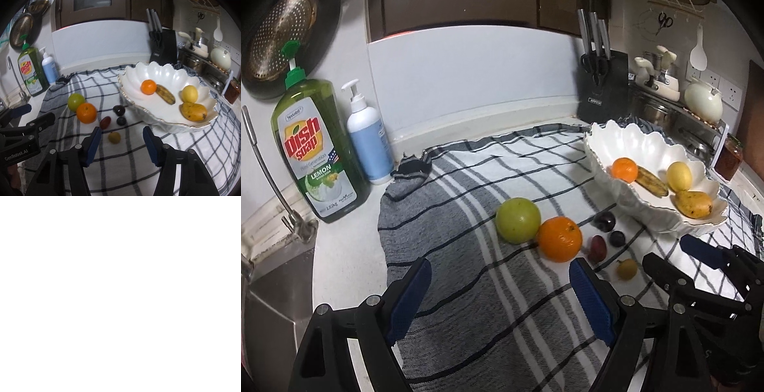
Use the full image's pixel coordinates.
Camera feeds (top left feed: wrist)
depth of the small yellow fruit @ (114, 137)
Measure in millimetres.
162 mm
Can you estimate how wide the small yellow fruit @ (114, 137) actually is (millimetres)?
24 mm
